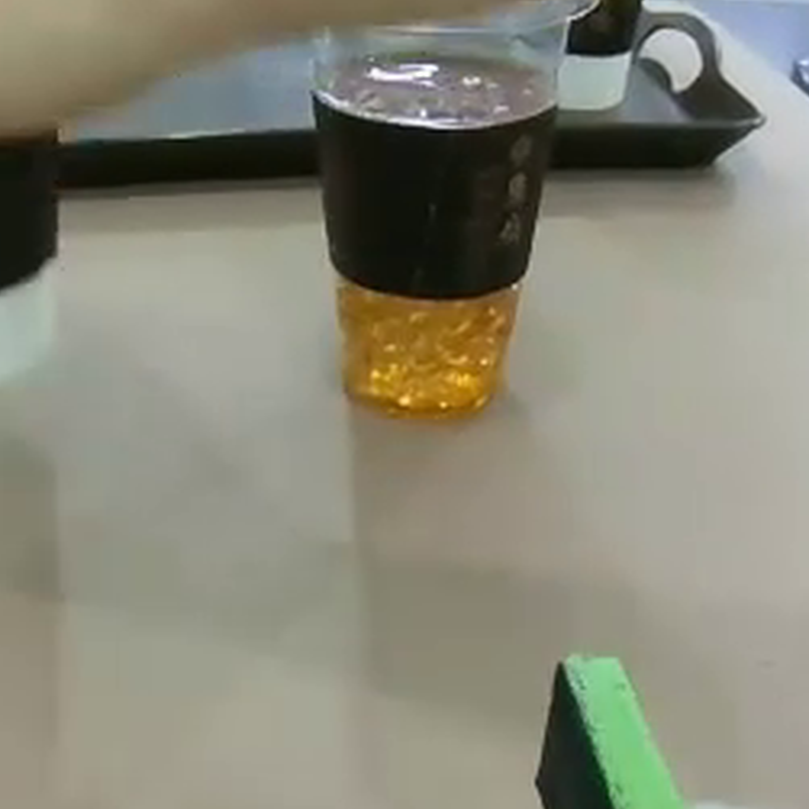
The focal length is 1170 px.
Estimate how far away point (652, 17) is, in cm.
68.1
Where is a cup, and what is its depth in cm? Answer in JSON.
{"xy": [436, 111], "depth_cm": 31.6}
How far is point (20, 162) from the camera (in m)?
0.320
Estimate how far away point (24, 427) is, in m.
0.390
